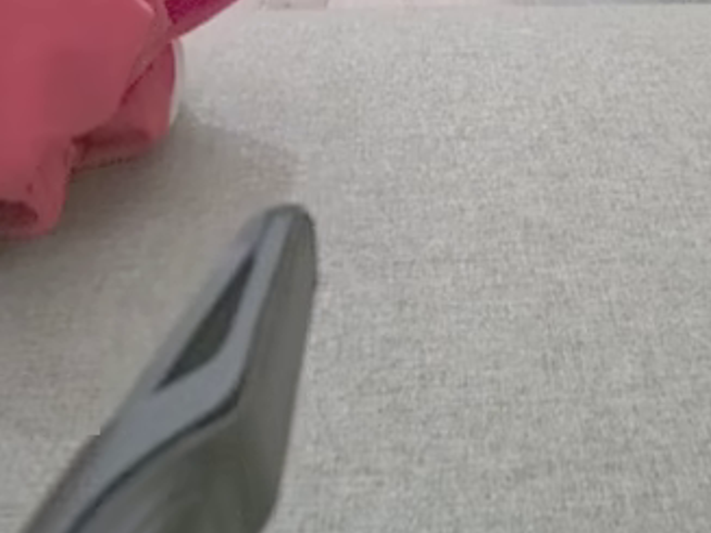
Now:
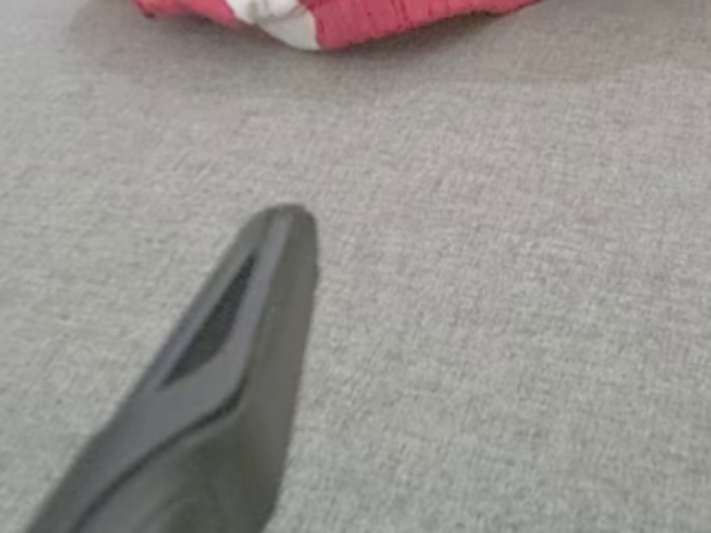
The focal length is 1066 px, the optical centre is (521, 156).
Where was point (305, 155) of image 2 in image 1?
out of view
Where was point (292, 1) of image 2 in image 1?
out of view
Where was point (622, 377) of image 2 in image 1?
out of view
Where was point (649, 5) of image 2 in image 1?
out of view
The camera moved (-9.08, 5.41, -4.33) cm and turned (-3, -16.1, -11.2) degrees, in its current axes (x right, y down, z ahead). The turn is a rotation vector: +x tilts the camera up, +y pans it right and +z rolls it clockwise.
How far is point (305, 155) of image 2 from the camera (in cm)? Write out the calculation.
In image 1: out of view, so can't triangulate
Estimated depth ≈ 25.6 cm
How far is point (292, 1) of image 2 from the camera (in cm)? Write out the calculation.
In image 1: out of view, so can't triangulate
Estimated depth ≈ 27.5 cm
